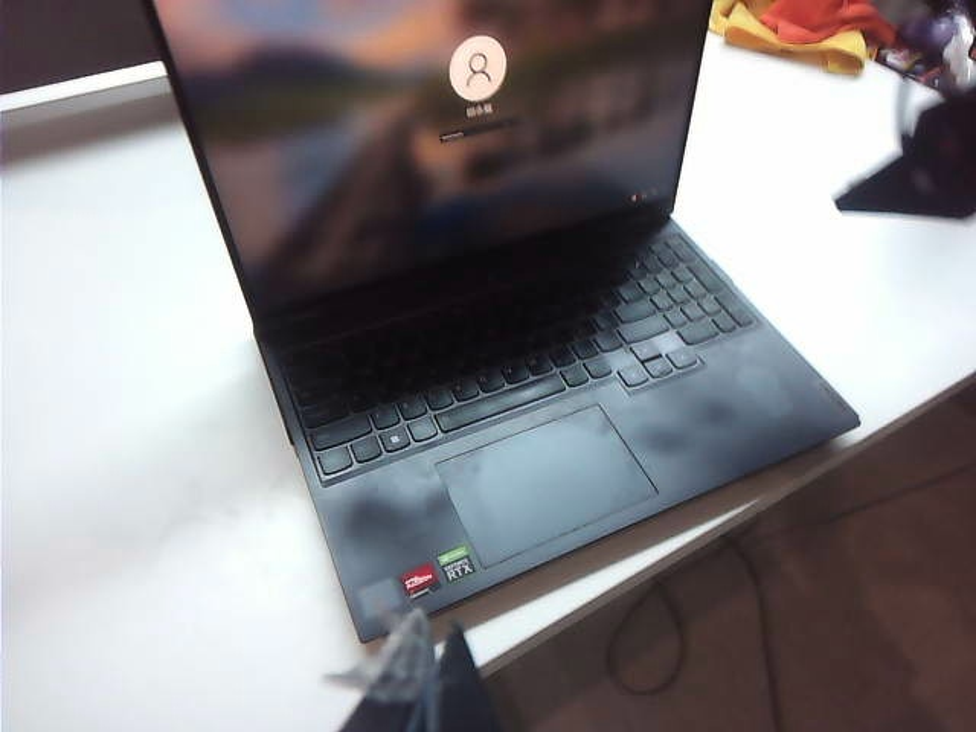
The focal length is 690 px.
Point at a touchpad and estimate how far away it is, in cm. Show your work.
Pixel: (543, 481)
Edges: (461, 516), (626, 446)
Size in pixels = √((626 - 461)² + (516 - 446)²) = 179 px
Real size ≈ 11.8 cm
Distance from the camera = focal length · real size / size in pixels = 690 · 11.8 / 179 = 45.5 cm
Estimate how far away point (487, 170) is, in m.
0.490
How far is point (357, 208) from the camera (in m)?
0.464
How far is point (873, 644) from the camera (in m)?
1.135
